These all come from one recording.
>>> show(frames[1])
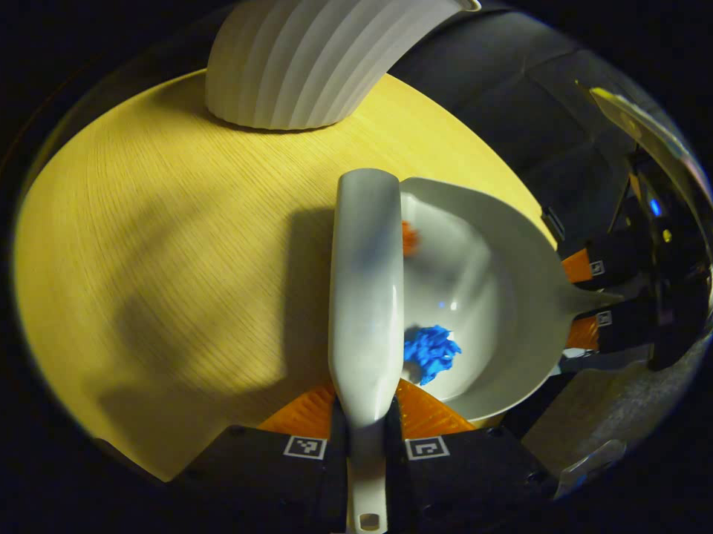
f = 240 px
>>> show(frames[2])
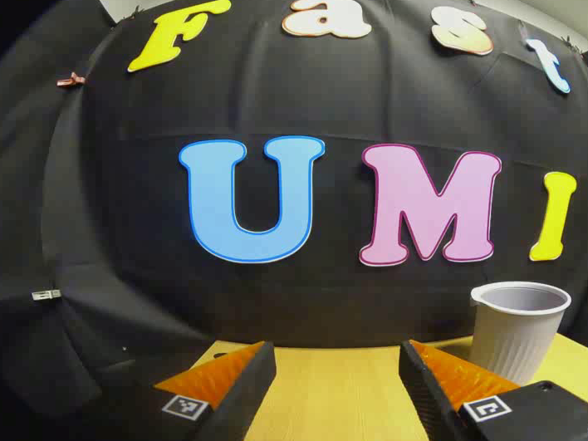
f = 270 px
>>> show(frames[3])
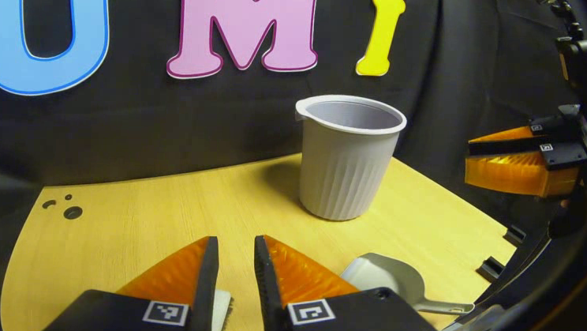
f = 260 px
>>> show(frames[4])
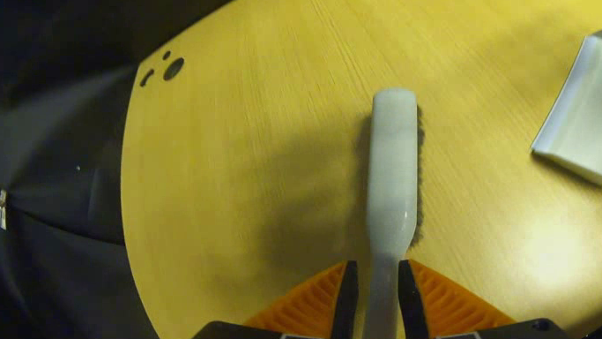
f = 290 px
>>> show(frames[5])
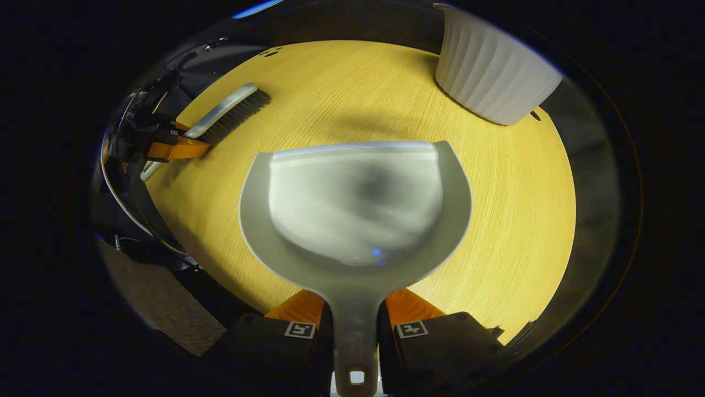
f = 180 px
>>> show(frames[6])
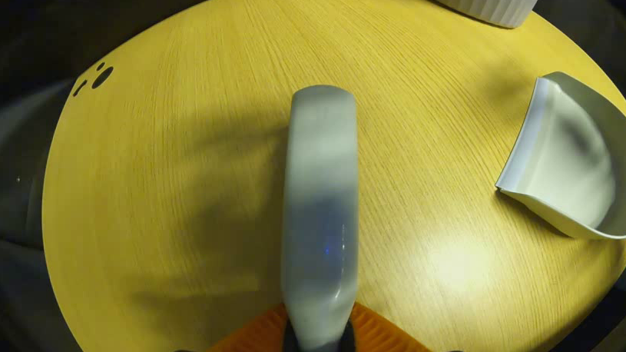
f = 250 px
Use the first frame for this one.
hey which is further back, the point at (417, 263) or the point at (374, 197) That would be the point at (417, 263).
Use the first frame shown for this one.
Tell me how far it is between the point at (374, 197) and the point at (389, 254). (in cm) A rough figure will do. It's about 4 centimetres.
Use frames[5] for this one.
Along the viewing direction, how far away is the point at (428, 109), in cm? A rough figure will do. Somewhere near 21 centimetres.
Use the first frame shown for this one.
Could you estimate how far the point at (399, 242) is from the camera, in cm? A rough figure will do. The camera is 11 centimetres from the point at (399, 242).
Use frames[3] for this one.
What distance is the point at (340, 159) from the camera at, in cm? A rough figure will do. Roughly 47 centimetres.
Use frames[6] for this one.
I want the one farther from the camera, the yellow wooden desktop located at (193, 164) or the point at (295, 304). My answer is the yellow wooden desktop located at (193, 164).
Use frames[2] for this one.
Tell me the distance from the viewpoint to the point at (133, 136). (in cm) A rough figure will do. It's roughly 54 centimetres from the lens.
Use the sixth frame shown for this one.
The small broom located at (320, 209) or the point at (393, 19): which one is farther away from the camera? The point at (393, 19) is the farther one.
